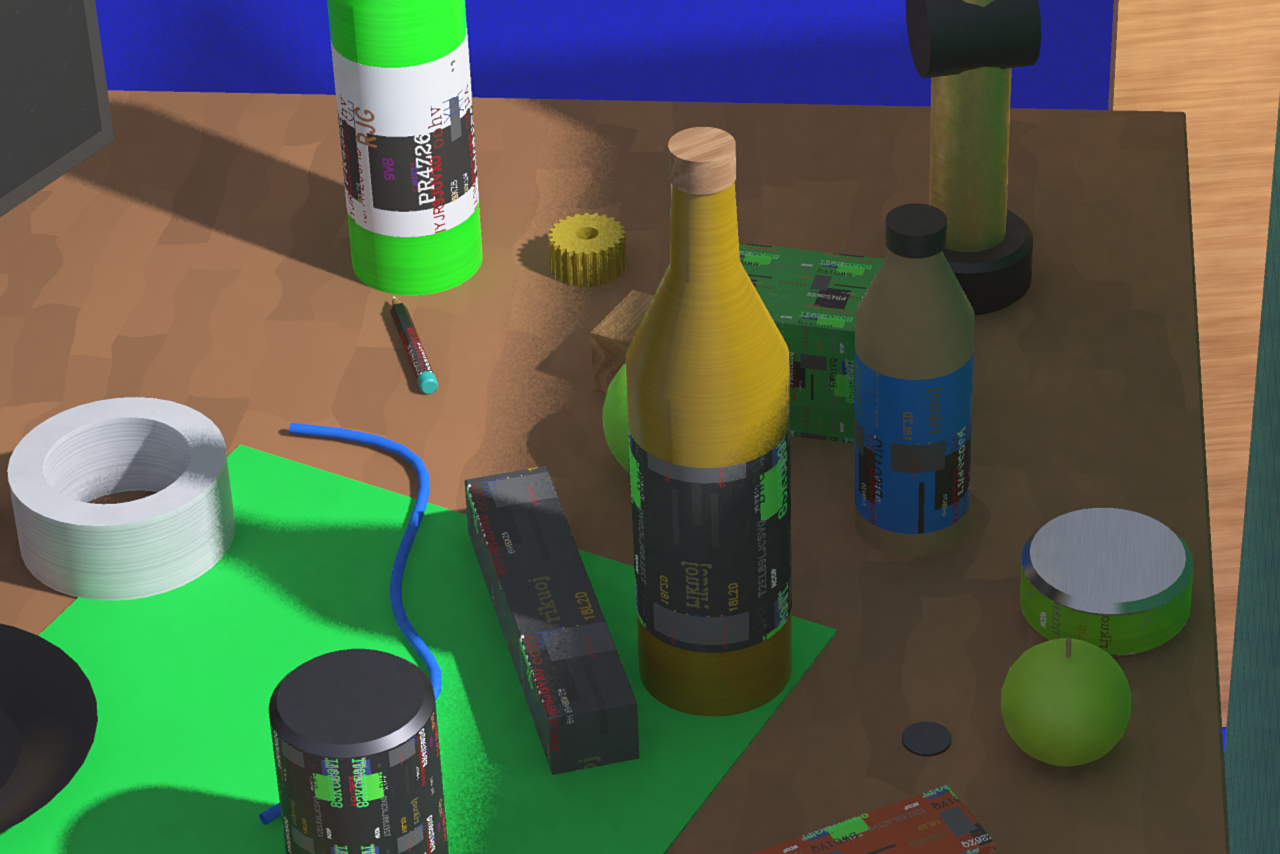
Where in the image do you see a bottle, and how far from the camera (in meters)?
(710,458), 1.624 meters

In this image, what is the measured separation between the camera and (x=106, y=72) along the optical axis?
3.602 m

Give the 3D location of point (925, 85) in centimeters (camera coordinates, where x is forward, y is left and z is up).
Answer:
(352.6, -28.5, 34.1)

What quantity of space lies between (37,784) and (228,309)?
42.7 centimetres

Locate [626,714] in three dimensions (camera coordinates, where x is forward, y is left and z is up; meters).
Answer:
(1.673, 0.006, -0.136)

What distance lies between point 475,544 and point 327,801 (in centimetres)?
28.9

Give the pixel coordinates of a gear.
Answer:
(587, 250)

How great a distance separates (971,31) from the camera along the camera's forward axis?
1.892 metres

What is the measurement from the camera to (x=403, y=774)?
61.20 inches

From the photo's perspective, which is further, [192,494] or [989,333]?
[989,333]

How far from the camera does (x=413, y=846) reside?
1.581 m

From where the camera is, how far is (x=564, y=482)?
187.7 centimetres

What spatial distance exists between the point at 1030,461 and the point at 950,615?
0.139 meters

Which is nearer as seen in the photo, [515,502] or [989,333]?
[515,502]

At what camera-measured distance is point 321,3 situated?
370.5 centimetres

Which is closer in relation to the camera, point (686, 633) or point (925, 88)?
point (686, 633)

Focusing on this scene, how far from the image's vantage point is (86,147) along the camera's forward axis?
6.380 ft

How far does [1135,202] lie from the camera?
2.083m

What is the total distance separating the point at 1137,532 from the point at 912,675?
0.138m
